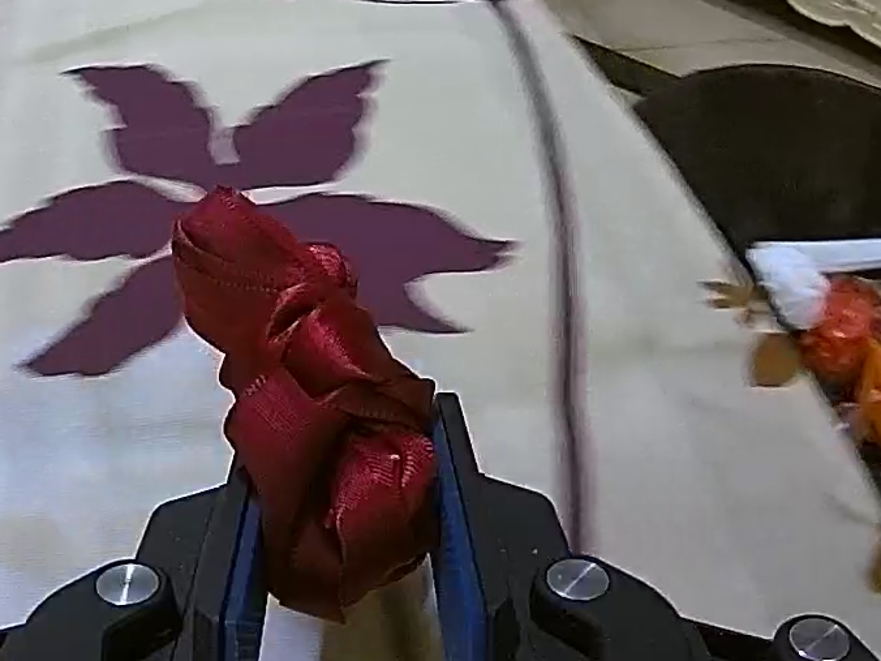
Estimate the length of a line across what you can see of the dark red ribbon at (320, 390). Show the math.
Real size ≈ 2.5 cm
Edge pixels: (226, 420), (401, 366)
Apparent size = √((401 − 226)² + (420 − 366)²) = 183 px
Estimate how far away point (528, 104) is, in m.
0.23
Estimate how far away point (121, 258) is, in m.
0.19
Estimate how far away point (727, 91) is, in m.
0.37
